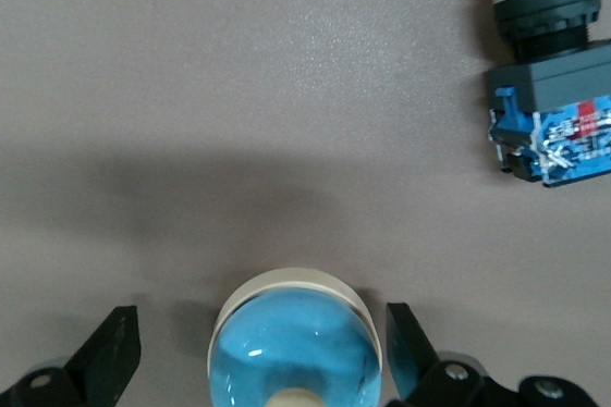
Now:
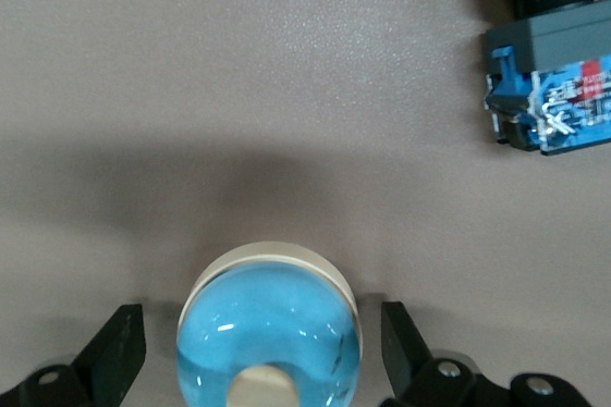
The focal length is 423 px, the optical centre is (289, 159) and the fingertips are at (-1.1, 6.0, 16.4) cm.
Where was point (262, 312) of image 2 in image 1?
[289, 336]
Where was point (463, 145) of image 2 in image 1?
[470, 174]
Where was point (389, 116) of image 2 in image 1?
[400, 149]
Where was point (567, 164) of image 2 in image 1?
[567, 191]
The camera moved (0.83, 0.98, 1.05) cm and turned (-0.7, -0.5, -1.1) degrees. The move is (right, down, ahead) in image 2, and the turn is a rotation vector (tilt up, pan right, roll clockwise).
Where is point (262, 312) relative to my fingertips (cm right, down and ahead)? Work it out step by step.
Same point in image 1: (289, 336)
Lens distortion: small
Without the rotation = (289, 336) rotated by (0.7, 0.5, 1.1) degrees = (289, 330)
Shift in x = 289 − 262 = 27 px
Pixels from centre = 289 − 289 = 0 px
Depth = (focal length × move right − pixels from centre × move ahead) / shift = (423 × 0.83 − 0 × 1.05) / 27 = (351.09 − 0) / 27 = 351.09 / 27 = 13.0 cm
Right of the camera = (x − centre x) × depth / focal length = (262 − 289) × 13.0 / 423 = -0.8 cm
Down from the camera = (y − centre y) × depth / focal length = (312 − 159) × 13.0 / 423 = 4.7 cm
Offset = (right, down, depth) − fingertips = (-0.8, 4.7, 13.0) − (-1.1, 6.0, 16.4) = (0.3, -1.3, -3.4) cm
Between the fingers? maybe
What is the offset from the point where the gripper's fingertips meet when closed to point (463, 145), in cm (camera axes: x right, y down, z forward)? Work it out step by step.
Same point in image 1: (470, 174)
Lens distortion: small
Without the rotation = (470, 174) rotated by (0.7, 0.5, 1.1) degrees = (474, 172)
Shift in y = 172 − 145 = 27 px
Pixels from centre = 172 − 159 = 13 px
Depth = (focal length × move down − pixels from centre × move ahead) / shift = (423 × 0.98 − 13 × 1.05) / 27 = (414.54 − 13.65) / 27 = 400.89 / 27 = 14.8 cm
Right of the camera = (x − centre x) × depth / focal length = (463 − 289) × 14.8 / 423 = 6.1 cm
Down from the camera = (y − centre y) × depth / focal length = (145 − 159) × 14.8 / 423 = -0.5 cm
Offset = (right, down, depth) − fingertips = (6.1, -0.5, 14.8) − (-1.1, 6.0, 16.4) = (7.2, -6.5, -1.6) cm
Between the fingers? no
